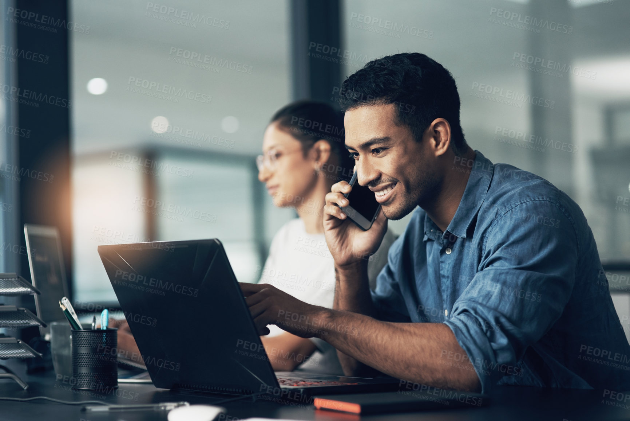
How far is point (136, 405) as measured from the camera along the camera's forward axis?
2.99ft

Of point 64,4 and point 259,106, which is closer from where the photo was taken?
point 64,4

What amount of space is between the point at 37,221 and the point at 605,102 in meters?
2.30

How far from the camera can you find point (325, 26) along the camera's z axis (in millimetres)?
2963

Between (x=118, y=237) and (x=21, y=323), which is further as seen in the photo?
(x=118, y=237)

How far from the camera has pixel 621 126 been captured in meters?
2.28

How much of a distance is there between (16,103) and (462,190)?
1713 millimetres

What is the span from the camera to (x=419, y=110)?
134cm

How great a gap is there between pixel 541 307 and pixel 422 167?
46cm

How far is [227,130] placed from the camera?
290 centimetres

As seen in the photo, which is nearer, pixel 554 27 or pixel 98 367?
pixel 98 367

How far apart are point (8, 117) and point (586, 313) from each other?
6.79 ft

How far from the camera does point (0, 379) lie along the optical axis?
1.30m

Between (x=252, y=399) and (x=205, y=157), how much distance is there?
2000 millimetres

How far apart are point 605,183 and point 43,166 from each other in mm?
2225

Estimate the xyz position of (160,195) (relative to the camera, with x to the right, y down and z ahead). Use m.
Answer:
(-0.70, -0.07, 2.57)

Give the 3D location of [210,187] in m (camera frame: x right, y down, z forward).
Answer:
(-0.51, -0.11, 2.80)

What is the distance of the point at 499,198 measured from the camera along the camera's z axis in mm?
1242

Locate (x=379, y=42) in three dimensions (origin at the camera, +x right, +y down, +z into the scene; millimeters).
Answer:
(333, -868, 2938)

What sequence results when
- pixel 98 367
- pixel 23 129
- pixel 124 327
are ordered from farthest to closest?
pixel 23 129
pixel 124 327
pixel 98 367

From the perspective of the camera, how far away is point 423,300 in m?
1.52

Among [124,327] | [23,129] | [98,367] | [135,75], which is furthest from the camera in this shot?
[135,75]

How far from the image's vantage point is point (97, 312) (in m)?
2.26
